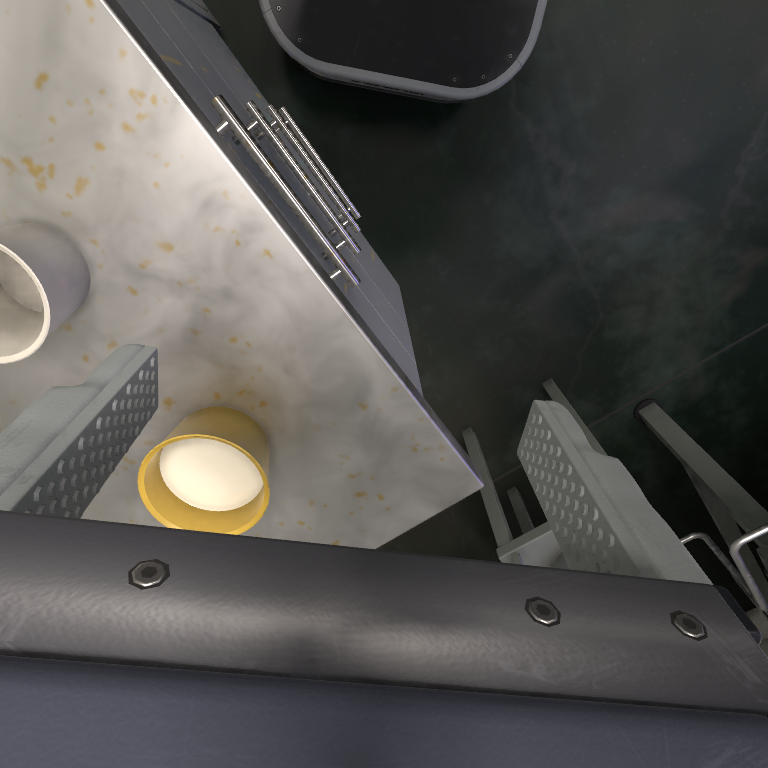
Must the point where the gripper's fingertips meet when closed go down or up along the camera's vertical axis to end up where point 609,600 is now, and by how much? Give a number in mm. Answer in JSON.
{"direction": "down", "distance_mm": 24}

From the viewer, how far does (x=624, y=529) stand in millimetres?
113

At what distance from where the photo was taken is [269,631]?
62 millimetres

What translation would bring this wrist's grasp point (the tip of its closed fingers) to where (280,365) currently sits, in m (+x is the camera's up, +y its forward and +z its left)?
(0.021, 0.292, 0.076)

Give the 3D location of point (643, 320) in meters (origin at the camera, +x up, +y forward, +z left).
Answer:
(0.167, 1.416, -0.681)

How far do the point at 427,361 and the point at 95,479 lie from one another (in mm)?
1339

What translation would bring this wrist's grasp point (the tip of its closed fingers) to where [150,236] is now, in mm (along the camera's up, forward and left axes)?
(117, 242, 165)

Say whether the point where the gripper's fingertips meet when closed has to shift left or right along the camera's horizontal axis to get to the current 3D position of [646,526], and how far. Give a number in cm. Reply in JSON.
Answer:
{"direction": "right", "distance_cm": 6.6}

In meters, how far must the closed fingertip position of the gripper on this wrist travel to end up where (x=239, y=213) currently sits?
0.288

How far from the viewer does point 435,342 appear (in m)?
1.423

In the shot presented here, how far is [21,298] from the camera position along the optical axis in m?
0.420

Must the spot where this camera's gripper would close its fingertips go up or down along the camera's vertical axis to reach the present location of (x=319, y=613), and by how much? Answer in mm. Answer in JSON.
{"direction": "down", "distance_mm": 22}

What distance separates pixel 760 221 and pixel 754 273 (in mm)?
131

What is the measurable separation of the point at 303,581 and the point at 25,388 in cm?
48.7

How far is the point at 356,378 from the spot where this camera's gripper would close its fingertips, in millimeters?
301

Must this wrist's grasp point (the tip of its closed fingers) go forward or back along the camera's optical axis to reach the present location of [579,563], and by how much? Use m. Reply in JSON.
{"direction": "back", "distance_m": 0.039}

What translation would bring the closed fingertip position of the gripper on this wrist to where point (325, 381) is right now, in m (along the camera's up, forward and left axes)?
(0.008, 0.300, 0.039)

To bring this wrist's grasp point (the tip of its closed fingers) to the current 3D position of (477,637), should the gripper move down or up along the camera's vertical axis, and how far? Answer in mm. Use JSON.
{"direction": "down", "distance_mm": 25}

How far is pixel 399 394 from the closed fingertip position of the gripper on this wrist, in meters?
0.309

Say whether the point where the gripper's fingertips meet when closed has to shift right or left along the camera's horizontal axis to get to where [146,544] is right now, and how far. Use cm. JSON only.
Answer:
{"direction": "left", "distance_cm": 2.0}
